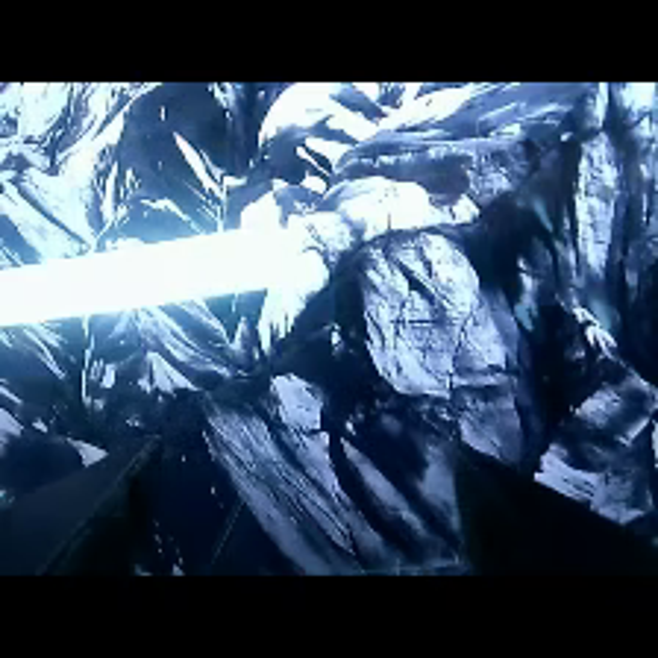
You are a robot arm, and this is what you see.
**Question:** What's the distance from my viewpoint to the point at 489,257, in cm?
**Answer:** Roughly 30.3 cm.

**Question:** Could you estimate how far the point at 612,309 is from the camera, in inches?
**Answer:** Around 11.9 in.

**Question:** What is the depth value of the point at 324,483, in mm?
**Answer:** It's 362 mm away.

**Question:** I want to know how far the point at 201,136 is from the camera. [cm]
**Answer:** I'd say 30.6 cm.

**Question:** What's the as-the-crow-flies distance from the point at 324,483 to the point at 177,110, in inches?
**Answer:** approx 7.9 in

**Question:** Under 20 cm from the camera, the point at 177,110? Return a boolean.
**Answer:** False

